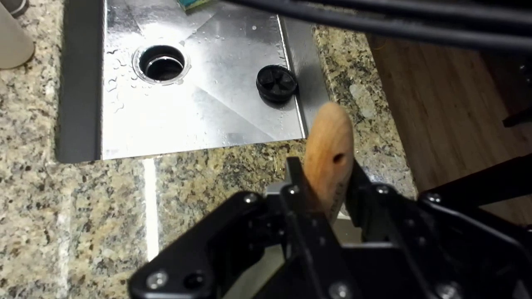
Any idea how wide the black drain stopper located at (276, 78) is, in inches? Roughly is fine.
3
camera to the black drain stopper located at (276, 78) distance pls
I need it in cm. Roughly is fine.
63
